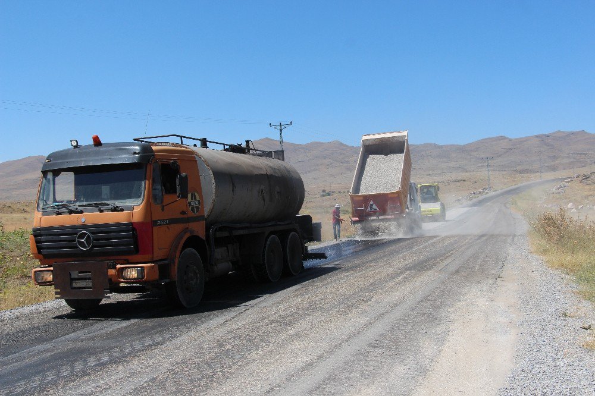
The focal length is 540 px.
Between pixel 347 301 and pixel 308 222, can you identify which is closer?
pixel 347 301

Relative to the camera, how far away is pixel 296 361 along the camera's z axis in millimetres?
5801

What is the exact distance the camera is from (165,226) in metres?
8.65

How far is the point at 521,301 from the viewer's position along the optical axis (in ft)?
29.3

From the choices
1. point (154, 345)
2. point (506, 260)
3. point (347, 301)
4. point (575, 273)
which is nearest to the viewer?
point (154, 345)

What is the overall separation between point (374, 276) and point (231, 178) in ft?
13.0

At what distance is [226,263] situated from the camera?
1092 cm

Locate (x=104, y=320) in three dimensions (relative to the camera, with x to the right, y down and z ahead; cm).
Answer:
(-300, 190, 845)

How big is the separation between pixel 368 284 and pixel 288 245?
3.01m

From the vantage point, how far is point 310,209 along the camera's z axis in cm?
5831

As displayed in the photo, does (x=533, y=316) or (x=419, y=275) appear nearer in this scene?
(x=533, y=316)

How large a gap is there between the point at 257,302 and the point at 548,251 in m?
9.65

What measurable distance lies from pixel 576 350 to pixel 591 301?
2.90 metres

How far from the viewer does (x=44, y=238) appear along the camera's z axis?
8500 mm

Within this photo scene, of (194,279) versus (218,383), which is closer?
(218,383)

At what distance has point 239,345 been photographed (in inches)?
257

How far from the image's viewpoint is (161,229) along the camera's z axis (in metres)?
8.54

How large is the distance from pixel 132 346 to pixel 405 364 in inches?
129

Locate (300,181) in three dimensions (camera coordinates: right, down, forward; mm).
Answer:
(90, -452, 15047)

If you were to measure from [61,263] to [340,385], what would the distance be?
17.5 ft

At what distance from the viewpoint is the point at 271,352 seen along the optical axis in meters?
6.18

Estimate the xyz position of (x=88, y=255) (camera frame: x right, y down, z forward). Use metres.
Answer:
(-3.21, 0.89, 8.37)

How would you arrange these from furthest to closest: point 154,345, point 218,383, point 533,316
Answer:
point 533,316 > point 154,345 > point 218,383
